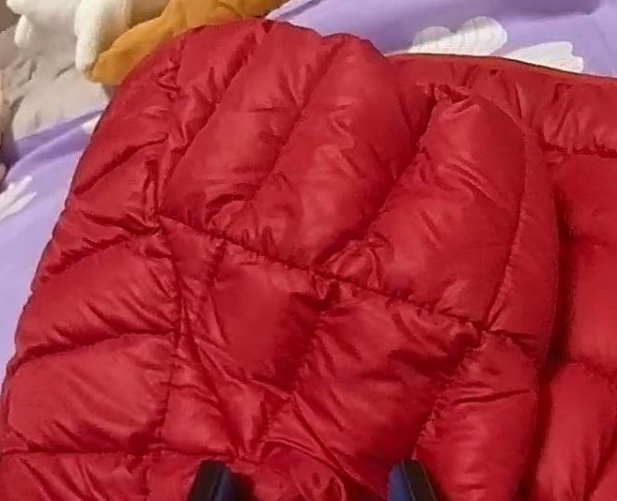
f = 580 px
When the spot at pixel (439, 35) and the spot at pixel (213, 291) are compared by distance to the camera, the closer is the spot at pixel (213, 291).
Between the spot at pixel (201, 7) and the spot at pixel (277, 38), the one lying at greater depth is the spot at pixel (201, 7).
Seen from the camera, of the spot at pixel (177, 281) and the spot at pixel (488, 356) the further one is the spot at pixel (177, 281).
